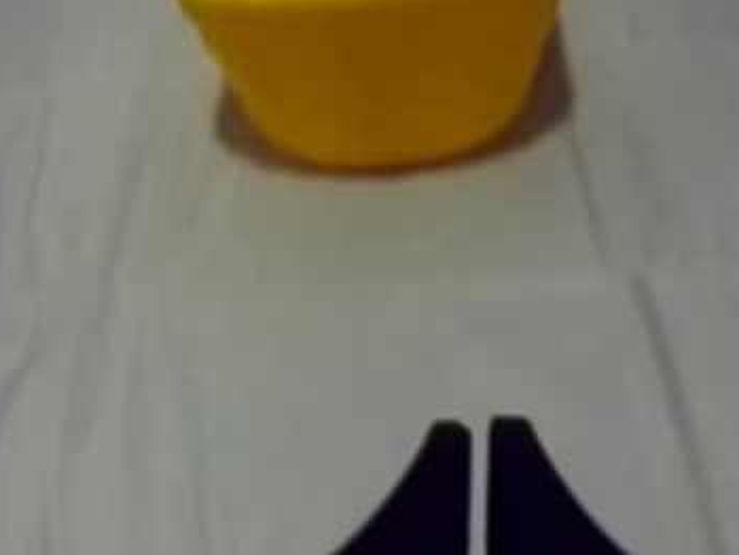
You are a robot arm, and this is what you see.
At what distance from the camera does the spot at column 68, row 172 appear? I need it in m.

About 0.414 m from the camera.

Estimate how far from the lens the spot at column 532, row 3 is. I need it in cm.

About 32.3 cm.

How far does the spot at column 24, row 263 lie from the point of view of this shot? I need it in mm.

That's 373 mm.

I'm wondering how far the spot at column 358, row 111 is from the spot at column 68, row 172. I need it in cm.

Around 16.7 cm.

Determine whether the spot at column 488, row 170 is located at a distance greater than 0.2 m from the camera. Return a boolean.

True

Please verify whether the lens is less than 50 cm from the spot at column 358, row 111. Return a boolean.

True

